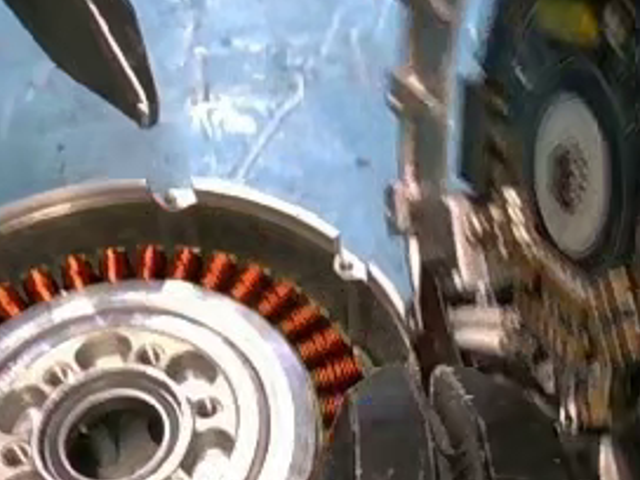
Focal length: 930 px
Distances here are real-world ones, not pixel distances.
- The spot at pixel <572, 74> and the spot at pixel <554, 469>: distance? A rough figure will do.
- 5 cm.
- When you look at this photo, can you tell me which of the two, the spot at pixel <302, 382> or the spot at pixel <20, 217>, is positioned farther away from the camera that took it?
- The spot at pixel <20, 217>.
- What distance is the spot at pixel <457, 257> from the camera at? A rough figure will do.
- 14 cm.
